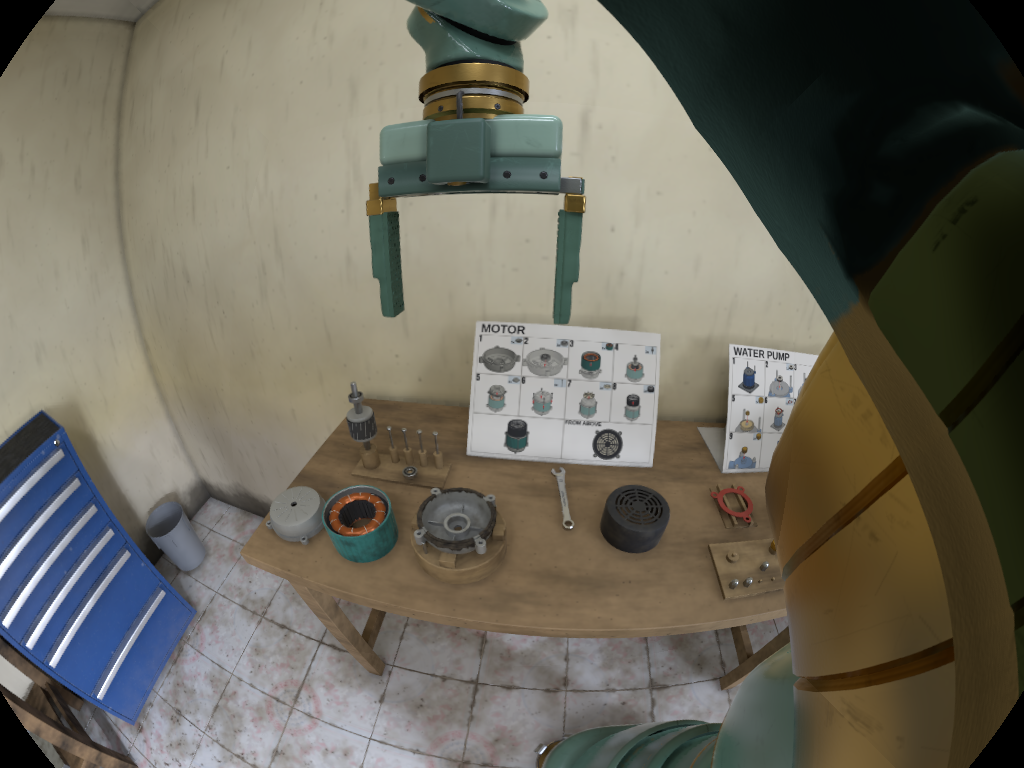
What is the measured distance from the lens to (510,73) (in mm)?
150

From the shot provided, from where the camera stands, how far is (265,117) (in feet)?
2.079

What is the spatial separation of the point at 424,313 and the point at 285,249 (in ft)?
1.516

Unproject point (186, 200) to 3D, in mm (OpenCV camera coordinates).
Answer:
(-1106, -624, 747)

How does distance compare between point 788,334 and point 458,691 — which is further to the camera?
point 458,691

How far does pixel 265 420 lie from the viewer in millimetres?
1124

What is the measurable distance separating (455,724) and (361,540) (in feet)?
2.881

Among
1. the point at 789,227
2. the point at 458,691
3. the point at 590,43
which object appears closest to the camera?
the point at 789,227

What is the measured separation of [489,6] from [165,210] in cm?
147.3

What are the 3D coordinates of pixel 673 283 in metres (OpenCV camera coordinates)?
(0.380, -0.236, 0.766)

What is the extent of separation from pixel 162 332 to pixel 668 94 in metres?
1.939

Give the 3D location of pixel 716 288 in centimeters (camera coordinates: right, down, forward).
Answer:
(49.5, -23.1, 75.4)

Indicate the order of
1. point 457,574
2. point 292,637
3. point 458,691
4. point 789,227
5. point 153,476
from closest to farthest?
point 789,227 → point 457,574 → point 458,691 → point 292,637 → point 153,476

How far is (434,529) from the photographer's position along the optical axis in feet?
1.783

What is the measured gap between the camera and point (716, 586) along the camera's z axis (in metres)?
0.471

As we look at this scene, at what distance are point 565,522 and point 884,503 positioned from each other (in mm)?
647

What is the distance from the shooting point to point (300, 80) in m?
0.587

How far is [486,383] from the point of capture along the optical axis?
79.3 cm

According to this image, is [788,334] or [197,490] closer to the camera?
[788,334]

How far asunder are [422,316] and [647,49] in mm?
908

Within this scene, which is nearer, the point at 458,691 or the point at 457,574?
the point at 457,574

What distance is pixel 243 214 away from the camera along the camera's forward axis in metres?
0.773

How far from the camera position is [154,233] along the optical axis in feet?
2.638
